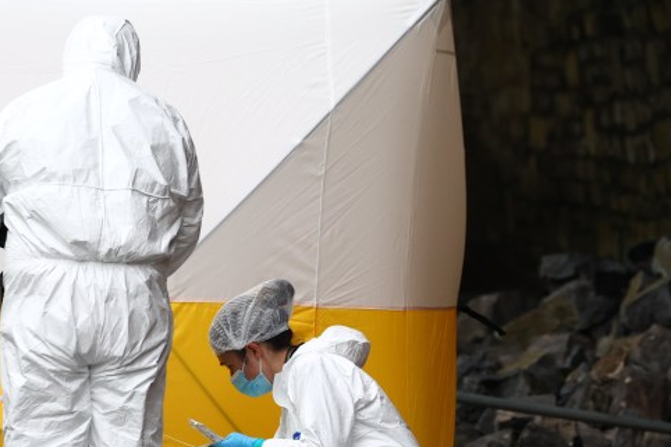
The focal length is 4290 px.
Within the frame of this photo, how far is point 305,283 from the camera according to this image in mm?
13531

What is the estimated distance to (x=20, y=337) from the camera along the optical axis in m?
11.4

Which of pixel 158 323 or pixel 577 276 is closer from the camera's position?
pixel 158 323

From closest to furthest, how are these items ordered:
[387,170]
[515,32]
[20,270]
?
[20,270] → [387,170] → [515,32]

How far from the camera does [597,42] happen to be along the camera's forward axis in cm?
2850

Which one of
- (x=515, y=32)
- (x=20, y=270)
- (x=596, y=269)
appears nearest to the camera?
(x=20, y=270)

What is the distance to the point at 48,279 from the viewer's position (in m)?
11.4

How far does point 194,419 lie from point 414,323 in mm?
843

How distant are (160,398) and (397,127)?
2.23 meters

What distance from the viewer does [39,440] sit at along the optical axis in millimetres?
11401

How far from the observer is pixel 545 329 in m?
24.4

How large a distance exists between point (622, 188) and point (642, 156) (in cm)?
67

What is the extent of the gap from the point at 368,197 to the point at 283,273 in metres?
0.38

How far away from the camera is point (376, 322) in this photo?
13.7 meters

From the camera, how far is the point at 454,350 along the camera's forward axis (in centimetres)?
1434

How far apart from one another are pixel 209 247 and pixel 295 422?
4.16 feet

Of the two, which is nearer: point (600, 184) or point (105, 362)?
point (105, 362)

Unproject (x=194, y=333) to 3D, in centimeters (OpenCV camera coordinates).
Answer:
(-44, 35, 1347)

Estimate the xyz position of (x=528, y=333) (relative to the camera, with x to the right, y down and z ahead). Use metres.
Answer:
(1.10, 0.63, 24.48)

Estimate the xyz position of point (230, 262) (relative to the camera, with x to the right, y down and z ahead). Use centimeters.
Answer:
(-33, 12, 1348)

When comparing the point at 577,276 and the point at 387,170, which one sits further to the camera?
the point at 577,276

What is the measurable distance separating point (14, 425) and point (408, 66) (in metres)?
2.82

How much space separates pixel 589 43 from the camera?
2880cm
